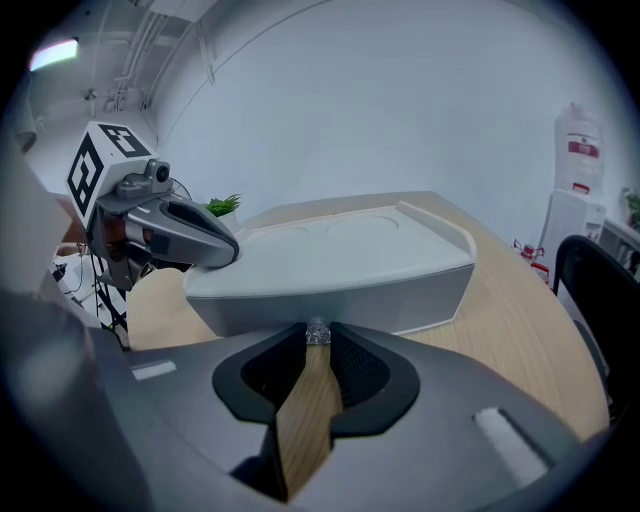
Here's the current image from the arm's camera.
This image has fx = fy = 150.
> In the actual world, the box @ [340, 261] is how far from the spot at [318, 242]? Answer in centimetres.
About 4.5 centimeters, straight-line.
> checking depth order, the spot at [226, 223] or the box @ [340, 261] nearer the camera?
It's the box @ [340, 261].
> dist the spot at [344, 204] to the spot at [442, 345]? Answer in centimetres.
roughly 59.9 centimeters
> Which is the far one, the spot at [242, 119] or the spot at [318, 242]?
It's the spot at [242, 119].
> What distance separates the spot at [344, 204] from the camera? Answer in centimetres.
Looks like 62.3 centimeters.
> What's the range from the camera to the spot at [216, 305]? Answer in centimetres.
It's 10.8 centimeters away.
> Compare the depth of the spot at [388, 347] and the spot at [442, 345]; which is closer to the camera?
It's the spot at [388, 347].
